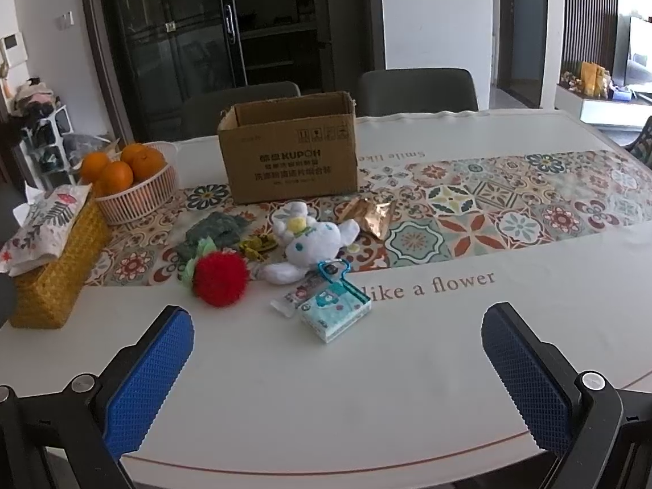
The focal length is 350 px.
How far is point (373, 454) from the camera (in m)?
0.27
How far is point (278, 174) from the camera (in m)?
0.60
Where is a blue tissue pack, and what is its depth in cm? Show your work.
Pixel: (339, 305)
Opposite edges: (302, 319), (350, 283)
Span in the image = √((350 - 302)² + (319 - 283)²) = 60 px
True span ≈ 7.2 cm
Depth = focal length × true span / span in the image = 350 × 7.2 / 60 = 42.0 cm
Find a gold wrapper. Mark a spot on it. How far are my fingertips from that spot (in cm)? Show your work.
Where the fingertips would meet: at (339, 302), depth ≈ 12.9 cm
Gold wrapper: at (374, 216), depth ≈ 53.5 cm
Ahead = object depth - fingertip depth = 53.5 - 12.9 = 40.6 cm
Right of the fingertips ≈ 5.7 cm
Down from the fingertips ≈ -2.1 cm
Distance = √(ahead² + right² + down²) = √(40.6² + 5.7² + (-2.1)²) = 41.1 cm
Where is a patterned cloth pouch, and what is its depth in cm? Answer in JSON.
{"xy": [39, 241], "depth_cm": 35.6}
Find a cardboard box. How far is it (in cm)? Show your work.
Pixel: (282, 149)
Opposite edges: (222, 156), (355, 141)
Span in the image = √((355 - 222)² + (156 - 141)²) = 134 px
True span ≈ 22.7 cm
Depth = focal length × true span / span in the image = 350 × 22.7 / 134 = 59.3 cm
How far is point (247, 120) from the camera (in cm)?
68.7
